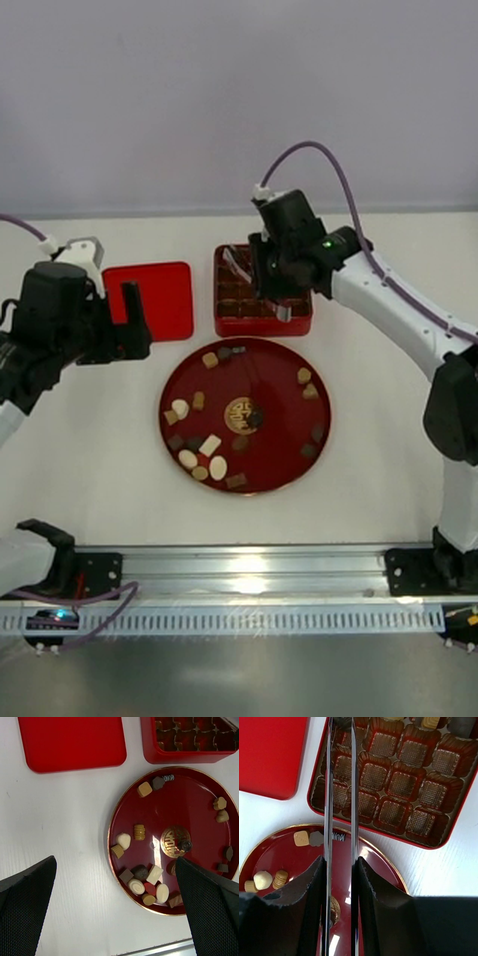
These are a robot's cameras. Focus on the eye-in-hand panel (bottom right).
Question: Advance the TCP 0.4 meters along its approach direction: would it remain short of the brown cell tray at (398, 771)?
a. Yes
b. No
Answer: b. No

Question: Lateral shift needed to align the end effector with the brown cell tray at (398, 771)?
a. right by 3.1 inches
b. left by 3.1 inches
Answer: a. right by 3.1 inches

